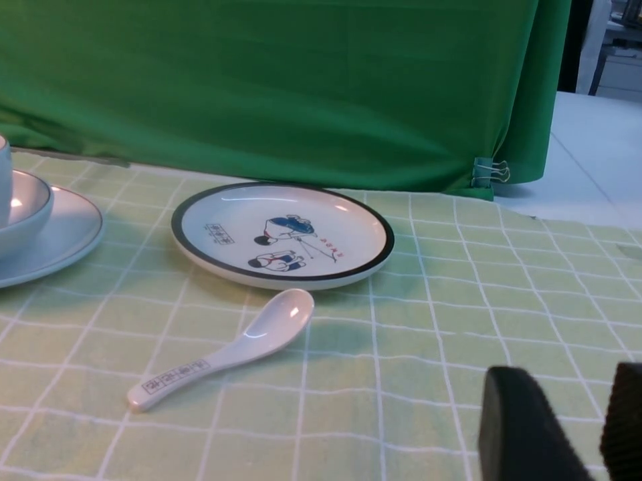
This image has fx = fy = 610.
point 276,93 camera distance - 0.625 m
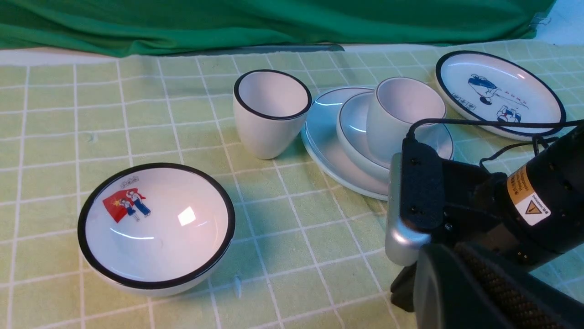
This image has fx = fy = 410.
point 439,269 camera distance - 0.101 m
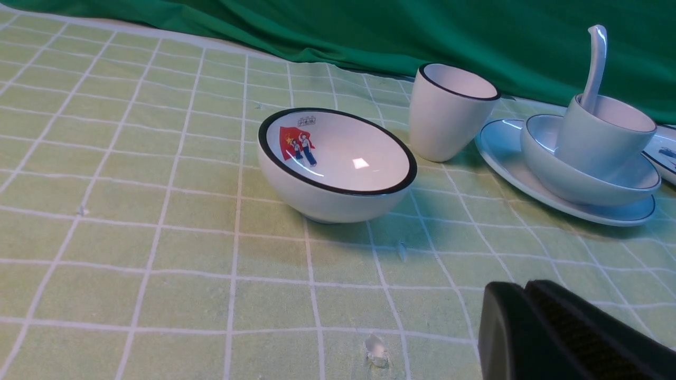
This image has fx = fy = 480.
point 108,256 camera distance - 0.279 m
